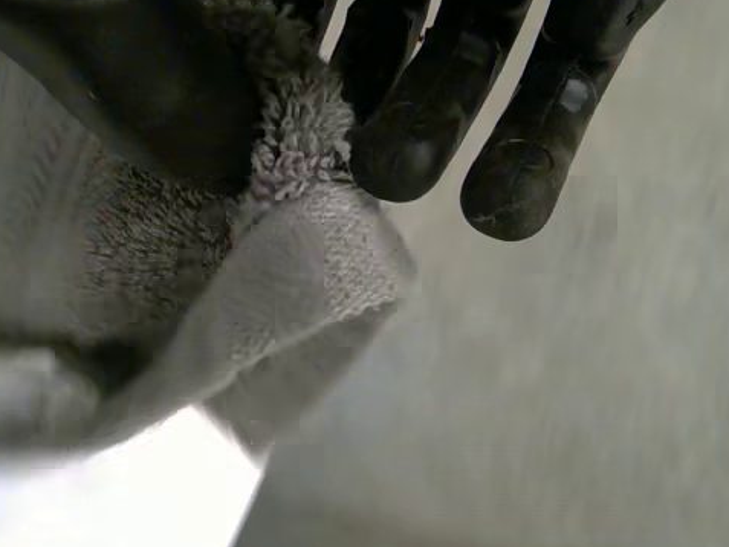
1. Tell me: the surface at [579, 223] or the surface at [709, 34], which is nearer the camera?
the surface at [709, 34]
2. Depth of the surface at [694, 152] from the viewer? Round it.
59 cm
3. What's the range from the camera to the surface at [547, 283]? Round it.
69 cm
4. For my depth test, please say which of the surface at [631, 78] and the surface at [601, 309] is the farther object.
the surface at [601, 309]
